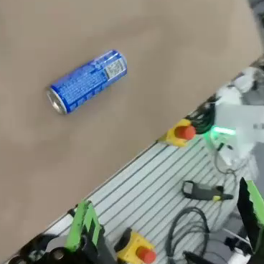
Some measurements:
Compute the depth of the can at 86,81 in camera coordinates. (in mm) 389 millimetres.
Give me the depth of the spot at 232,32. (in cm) 66.2 centimetres.
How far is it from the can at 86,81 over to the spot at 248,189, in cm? 31.6 centimetres.
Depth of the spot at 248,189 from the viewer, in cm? 12.0 centimetres.
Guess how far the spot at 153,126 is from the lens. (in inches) 20.7 inches.
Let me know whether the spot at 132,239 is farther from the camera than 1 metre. Nope.
